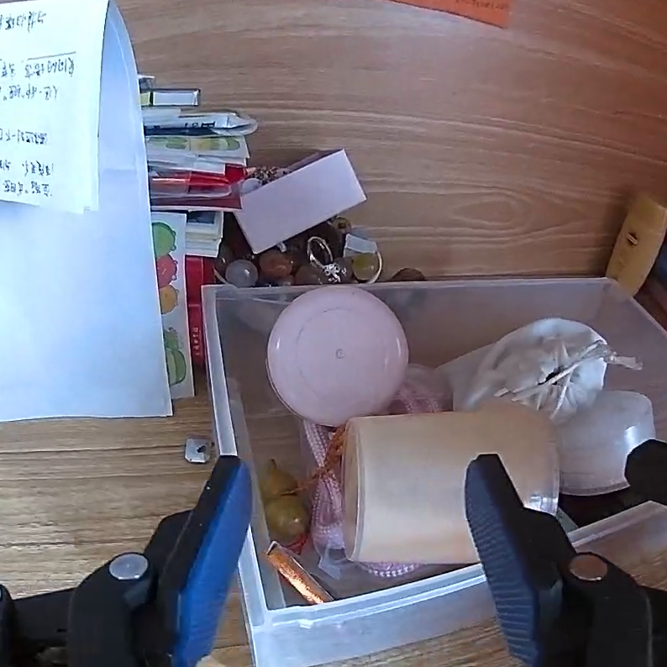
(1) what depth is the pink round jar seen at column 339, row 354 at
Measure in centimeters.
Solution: About 21.9 cm.
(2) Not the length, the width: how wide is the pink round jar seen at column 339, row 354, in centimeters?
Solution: About 6.1 cm.
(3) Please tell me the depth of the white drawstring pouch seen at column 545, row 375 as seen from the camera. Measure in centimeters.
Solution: About 24.2 cm.
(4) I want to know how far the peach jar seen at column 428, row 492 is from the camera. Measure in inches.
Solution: About 6.3 in.
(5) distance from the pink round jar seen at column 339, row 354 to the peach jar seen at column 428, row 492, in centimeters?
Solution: About 8.0 cm.
